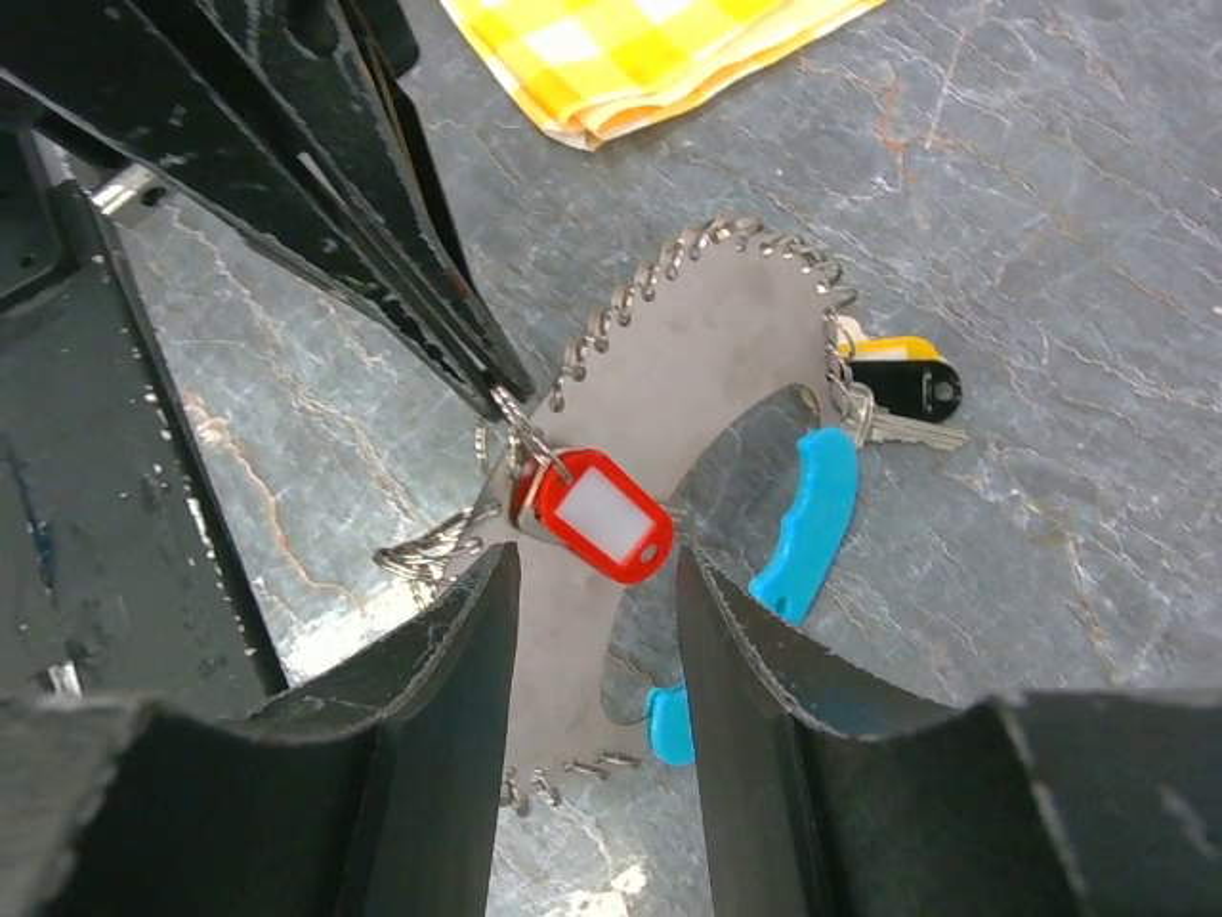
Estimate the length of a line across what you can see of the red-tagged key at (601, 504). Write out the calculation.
Real size ≈ 2.3 cm
Edge pixels: (574, 553), (622, 470)
Size in pixels = √((622 − 574)² + (553 − 470)²) = 96 px
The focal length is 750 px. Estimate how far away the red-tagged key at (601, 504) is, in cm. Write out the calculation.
Depth = focal length × real size / size in pixels = 750 × 2.3 / 96 = 18.0 cm
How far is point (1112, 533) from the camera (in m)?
0.240
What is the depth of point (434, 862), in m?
0.077
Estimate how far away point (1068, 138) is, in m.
0.281
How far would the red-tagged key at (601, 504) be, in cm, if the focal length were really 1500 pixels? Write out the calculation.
Depth = focal length × real size / size in pixels = 1500 × 2.3 / 96 = 35.9 cm
